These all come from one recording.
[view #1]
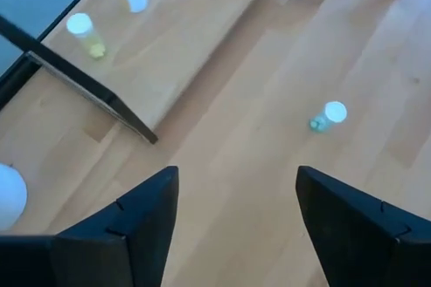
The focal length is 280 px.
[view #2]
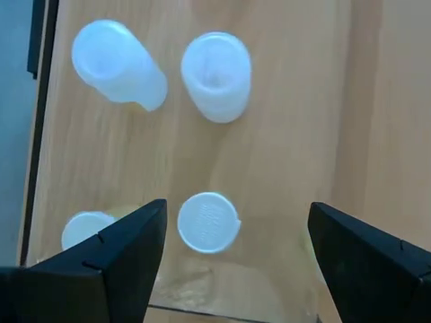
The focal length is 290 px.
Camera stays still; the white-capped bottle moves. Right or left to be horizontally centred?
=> right
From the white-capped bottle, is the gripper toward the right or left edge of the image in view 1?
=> right
